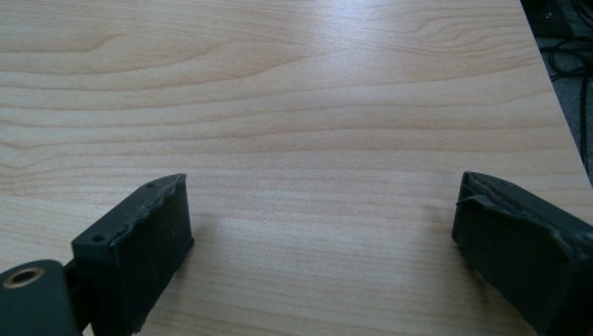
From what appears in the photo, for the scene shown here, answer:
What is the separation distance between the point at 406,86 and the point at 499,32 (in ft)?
0.205

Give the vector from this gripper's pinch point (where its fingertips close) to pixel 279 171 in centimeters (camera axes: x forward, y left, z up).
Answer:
(0.1, 1.5, 0.5)

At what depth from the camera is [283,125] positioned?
0.123 meters

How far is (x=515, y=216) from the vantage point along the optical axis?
0.217 feet

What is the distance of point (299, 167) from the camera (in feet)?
0.374

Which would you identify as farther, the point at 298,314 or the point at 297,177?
the point at 297,177

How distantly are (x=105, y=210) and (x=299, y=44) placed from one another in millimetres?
108

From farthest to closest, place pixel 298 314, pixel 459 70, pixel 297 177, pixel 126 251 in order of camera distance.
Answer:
pixel 459 70 → pixel 297 177 → pixel 298 314 → pixel 126 251

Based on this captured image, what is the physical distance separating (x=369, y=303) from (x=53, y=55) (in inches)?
6.80

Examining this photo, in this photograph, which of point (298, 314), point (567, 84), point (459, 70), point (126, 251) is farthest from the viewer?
point (567, 84)

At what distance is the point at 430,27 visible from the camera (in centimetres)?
15.0

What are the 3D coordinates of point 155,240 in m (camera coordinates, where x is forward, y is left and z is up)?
(0.067, 0.031, -0.016)

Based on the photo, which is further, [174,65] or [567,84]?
[567,84]

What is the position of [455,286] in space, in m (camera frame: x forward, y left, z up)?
(0.095, -0.050, -0.037)

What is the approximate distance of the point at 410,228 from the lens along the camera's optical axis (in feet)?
0.338

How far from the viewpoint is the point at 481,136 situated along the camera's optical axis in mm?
120

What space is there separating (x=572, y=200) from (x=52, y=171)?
19.0cm

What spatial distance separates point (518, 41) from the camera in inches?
5.73

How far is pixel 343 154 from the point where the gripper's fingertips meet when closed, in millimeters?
15

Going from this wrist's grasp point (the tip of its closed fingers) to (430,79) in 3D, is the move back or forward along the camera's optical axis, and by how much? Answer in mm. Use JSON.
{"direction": "forward", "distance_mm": 22}

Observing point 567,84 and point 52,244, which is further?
point 567,84

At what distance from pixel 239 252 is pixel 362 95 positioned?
0.081 m

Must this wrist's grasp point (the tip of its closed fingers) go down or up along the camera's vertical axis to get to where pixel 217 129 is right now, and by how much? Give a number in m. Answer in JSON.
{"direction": "up", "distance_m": 0.022}

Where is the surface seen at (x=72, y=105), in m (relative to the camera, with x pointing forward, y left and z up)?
(0.128, 0.095, 0.026)

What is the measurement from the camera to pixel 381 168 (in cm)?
11.4

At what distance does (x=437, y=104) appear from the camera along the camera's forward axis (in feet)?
0.419

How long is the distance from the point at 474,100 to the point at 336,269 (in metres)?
0.094
